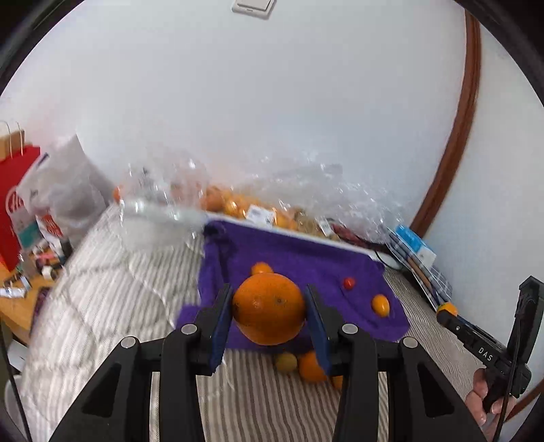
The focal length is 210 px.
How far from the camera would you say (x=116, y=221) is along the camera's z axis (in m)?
0.311

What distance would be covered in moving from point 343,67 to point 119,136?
0.577m

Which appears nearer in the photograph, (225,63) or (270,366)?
(270,366)

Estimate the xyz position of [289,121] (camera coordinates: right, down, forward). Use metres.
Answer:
(0.049, -0.271, 0.439)

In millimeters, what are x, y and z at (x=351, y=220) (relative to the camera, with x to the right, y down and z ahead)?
(211, -41, 505)

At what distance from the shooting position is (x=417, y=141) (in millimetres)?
510

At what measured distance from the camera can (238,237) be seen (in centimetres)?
36.2

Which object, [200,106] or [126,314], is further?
[200,106]

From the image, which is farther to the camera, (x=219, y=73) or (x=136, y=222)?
(x=219, y=73)

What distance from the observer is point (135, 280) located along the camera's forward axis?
0.238 metres

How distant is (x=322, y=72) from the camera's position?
376 millimetres

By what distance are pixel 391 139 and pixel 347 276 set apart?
0.440 meters

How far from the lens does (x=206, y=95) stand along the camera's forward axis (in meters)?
0.370

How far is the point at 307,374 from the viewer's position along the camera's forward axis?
0.193 m

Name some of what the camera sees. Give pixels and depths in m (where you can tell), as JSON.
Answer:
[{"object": "red paper bag", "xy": [10, 189]}, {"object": "greenish fruit", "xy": [286, 362], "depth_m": 0.201}, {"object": "purple towel", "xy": [299, 261], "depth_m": 0.389}]

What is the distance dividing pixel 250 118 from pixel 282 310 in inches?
17.55

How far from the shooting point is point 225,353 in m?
0.206

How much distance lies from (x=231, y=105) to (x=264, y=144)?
12.3 centimetres
